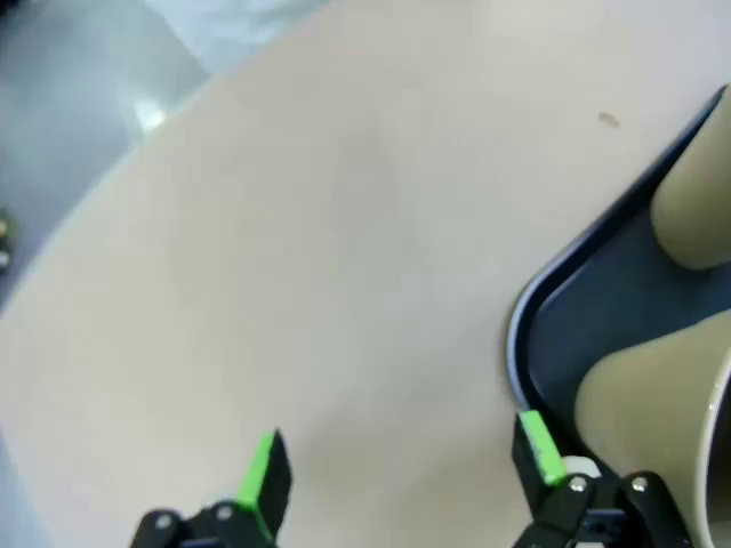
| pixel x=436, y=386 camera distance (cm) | 22.9 |
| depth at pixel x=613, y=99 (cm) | 23.7 |
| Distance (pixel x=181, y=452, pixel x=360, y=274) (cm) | 17.4 |
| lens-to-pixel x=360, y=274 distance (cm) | 24.8 |
